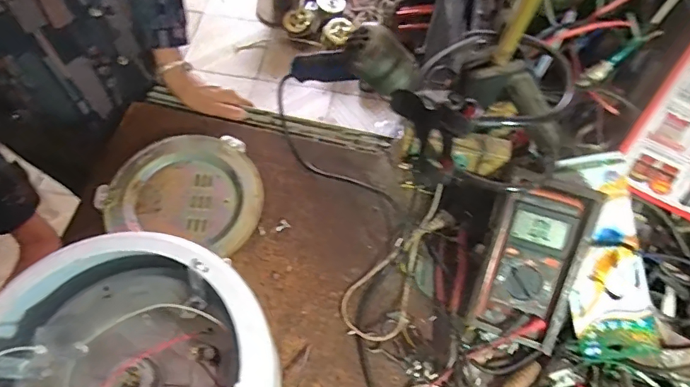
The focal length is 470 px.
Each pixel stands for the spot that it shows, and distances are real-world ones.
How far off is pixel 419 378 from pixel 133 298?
0.34 metres

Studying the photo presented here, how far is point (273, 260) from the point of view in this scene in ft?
2.10

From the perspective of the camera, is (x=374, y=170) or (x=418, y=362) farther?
(x=374, y=170)

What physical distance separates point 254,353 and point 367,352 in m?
0.22

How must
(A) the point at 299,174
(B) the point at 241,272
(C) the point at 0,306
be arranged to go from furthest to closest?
(A) the point at 299,174, (B) the point at 241,272, (C) the point at 0,306

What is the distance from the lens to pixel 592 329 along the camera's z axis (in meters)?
0.58

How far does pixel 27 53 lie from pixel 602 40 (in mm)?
708

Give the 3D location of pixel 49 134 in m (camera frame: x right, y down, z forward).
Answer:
(-0.420, -0.084, 0.675)

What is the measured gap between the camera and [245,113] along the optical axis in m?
0.73

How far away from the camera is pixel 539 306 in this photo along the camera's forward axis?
56.9cm

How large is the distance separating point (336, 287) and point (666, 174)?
0.43 meters

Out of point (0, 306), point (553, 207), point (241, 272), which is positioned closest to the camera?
point (0, 306)

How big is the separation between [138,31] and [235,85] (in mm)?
862

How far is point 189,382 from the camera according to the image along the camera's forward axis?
44.7cm

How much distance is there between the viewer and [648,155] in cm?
59.1

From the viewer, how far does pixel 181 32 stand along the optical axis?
694mm

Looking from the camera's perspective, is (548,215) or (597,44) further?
(597,44)

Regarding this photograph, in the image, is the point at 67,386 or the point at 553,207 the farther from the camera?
the point at 553,207

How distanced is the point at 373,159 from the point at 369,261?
16.2 centimetres

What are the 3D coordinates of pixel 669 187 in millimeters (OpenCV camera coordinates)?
(393, -7, 573)

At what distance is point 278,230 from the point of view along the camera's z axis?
65.6cm

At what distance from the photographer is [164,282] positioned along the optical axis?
19.15 inches

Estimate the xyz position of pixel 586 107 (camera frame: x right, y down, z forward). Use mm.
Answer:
(329, -117, 646)
